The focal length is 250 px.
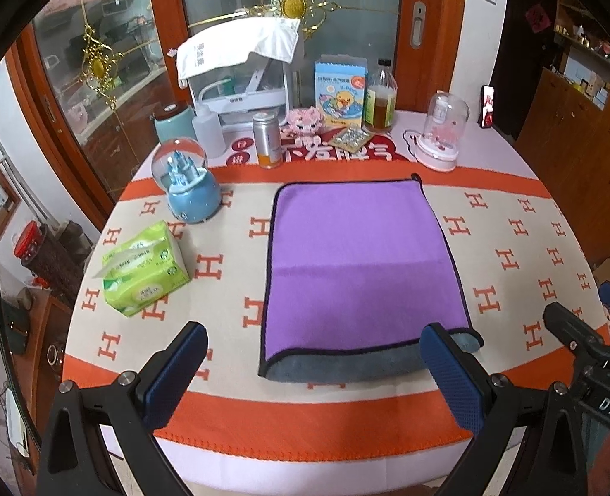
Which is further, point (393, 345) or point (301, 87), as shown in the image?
point (301, 87)

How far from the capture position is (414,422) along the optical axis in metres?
0.24

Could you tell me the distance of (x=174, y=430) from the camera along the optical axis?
9.29 inches

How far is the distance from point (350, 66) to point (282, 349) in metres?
0.59

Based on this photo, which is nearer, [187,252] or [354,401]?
[354,401]

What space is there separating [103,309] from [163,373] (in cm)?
41.2

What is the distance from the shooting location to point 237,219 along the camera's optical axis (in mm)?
434

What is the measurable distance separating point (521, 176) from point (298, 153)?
628 mm

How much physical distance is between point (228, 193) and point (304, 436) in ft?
1.41

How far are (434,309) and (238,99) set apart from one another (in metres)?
0.60

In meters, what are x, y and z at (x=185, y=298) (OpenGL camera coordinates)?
(-0.181, -0.076, -0.349)

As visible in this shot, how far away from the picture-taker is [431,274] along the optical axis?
34.9cm

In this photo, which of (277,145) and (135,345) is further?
(277,145)

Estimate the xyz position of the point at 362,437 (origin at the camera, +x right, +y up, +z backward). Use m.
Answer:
(0.067, -0.222, -0.232)

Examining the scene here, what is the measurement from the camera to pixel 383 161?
0.52m

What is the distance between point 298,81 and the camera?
0.66 metres

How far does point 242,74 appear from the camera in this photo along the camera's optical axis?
50.6cm

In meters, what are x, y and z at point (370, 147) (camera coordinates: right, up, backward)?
(0.151, 0.235, -0.552)

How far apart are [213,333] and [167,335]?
0.244 feet

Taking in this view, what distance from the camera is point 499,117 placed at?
2075 mm

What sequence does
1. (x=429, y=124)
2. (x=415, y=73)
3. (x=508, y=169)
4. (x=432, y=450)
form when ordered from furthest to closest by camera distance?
(x=415, y=73) > (x=508, y=169) > (x=429, y=124) > (x=432, y=450)

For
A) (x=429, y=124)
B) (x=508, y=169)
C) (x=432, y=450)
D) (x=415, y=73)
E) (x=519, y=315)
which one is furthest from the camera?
(x=415, y=73)

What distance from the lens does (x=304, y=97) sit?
27.80 inches
